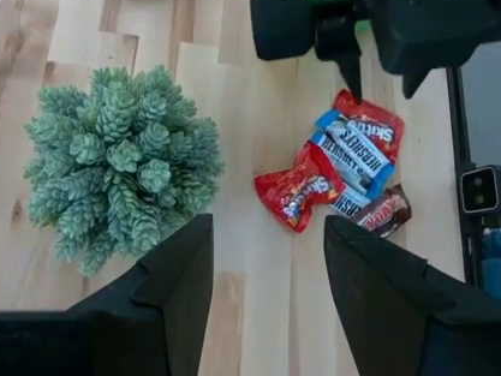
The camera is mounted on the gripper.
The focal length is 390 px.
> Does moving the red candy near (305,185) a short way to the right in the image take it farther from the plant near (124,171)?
Yes.
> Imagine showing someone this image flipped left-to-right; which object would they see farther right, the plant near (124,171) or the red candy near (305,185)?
The plant.
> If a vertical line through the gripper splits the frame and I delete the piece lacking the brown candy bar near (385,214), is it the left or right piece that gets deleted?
Left.
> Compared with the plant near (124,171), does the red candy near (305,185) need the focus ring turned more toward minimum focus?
No.
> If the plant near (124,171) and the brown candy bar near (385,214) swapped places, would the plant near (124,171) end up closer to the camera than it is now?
No.
